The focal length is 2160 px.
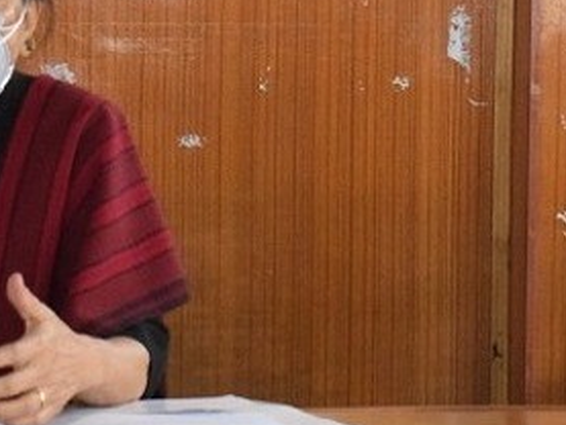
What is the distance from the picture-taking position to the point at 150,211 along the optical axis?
2608 mm

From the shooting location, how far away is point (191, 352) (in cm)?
424

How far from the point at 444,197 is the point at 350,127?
0.23 m

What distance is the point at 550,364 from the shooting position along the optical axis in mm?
4096

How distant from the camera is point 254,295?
4232mm

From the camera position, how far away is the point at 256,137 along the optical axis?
4.18 m

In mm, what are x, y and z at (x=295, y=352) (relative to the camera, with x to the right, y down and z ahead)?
(25, 275, 4256)

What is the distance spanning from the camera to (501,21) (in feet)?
13.6

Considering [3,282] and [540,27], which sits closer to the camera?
[3,282]

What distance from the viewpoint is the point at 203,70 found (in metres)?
4.17

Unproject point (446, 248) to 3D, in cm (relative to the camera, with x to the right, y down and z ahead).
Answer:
(32, 7, 423)

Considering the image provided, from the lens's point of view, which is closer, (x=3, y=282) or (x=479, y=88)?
(x=3, y=282)

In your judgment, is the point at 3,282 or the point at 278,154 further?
the point at 278,154

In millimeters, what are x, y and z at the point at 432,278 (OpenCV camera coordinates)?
(293, 131, 4239)

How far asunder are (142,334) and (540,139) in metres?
1.64

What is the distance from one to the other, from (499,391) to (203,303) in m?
0.61

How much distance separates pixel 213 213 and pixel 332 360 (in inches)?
14.7

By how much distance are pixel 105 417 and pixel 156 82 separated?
6.16 feet

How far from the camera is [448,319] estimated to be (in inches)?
167

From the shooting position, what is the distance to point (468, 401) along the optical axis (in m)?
4.29

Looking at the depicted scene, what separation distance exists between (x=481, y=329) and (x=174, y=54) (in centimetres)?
81
